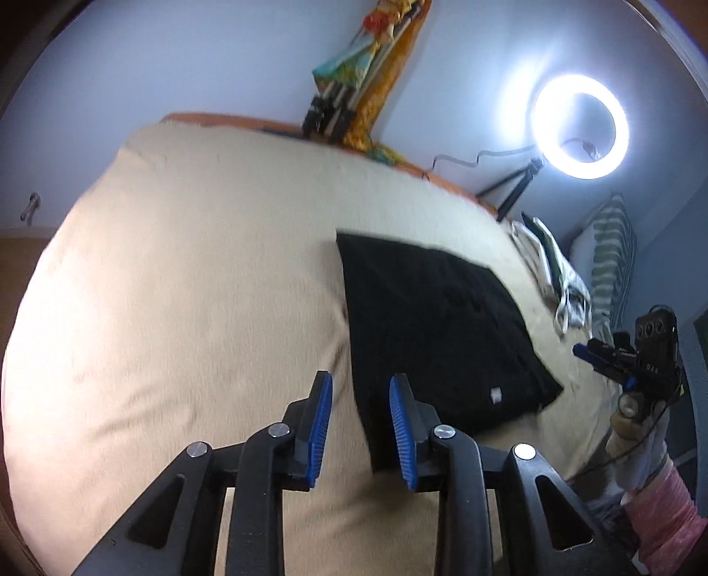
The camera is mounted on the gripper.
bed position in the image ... x=186, y=275
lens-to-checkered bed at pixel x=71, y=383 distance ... not in the image
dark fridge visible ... NO
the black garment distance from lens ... 23.9 cm
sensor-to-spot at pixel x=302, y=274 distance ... 22.4 cm
